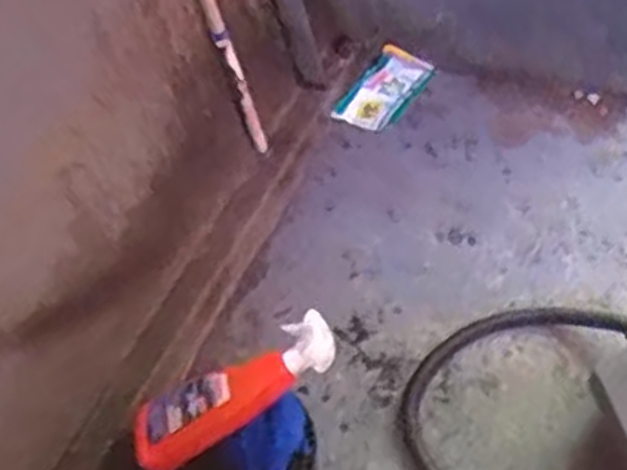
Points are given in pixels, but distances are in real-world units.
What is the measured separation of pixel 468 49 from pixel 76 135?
761 mm

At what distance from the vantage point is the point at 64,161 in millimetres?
1277

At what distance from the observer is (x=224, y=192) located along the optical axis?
5.111 ft

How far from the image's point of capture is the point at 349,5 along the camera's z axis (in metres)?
1.666

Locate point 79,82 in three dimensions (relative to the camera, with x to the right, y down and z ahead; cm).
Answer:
(-28.7, -19.0, 124.6)

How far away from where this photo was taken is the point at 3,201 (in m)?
1.204

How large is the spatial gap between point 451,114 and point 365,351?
0.490 metres

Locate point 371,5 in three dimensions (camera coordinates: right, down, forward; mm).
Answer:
(101, -399, 1679)

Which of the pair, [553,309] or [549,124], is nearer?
[553,309]

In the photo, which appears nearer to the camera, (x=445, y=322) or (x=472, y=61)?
(x=445, y=322)

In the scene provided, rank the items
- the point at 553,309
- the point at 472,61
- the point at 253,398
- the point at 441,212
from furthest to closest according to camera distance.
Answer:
1. the point at 472,61
2. the point at 441,212
3. the point at 553,309
4. the point at 253,398

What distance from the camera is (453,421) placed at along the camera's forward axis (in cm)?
134.3

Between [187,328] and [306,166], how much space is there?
1.127ft

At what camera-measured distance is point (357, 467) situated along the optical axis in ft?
4.371

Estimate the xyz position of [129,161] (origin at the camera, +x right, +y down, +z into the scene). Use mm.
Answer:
(-250, -101, 1378)

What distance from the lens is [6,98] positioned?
1137mm

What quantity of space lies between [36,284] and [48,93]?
0.813 ft

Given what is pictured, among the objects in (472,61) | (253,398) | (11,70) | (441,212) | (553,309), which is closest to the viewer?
(11,70)

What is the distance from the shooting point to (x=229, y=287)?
159.1 centimetres

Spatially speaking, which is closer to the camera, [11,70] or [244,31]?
[11,70]

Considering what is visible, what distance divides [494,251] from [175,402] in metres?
0.533

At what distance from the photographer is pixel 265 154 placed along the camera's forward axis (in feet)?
5.312

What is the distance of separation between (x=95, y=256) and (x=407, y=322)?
455 millimetres
